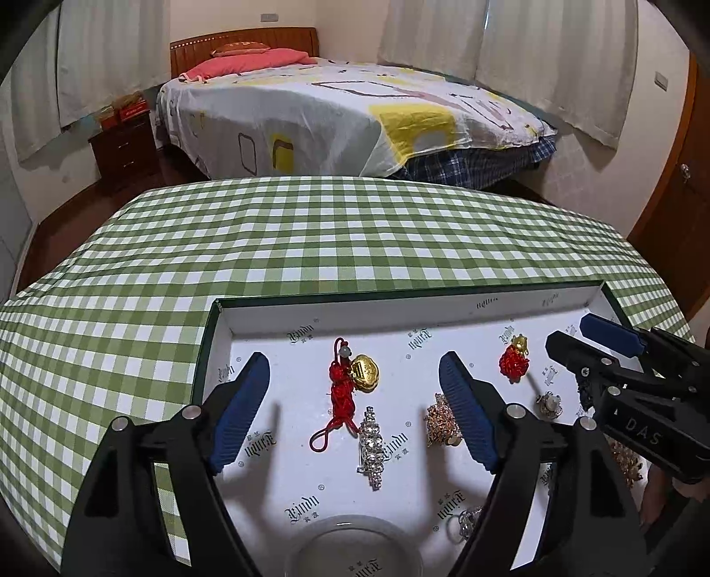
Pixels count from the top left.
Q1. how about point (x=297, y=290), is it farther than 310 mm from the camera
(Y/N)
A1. N

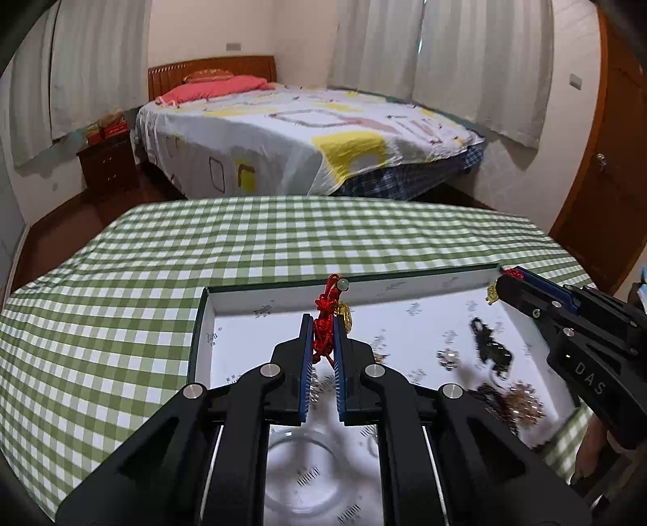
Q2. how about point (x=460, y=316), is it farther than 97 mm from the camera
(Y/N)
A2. Y

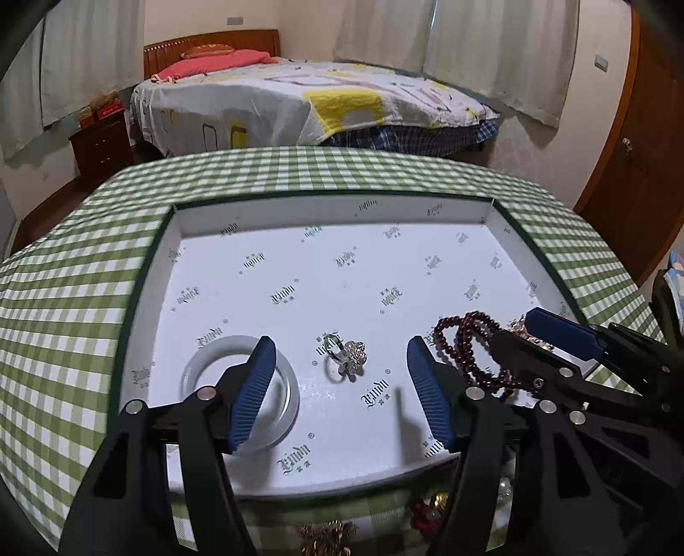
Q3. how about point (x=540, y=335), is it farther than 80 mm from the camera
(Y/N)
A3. Y

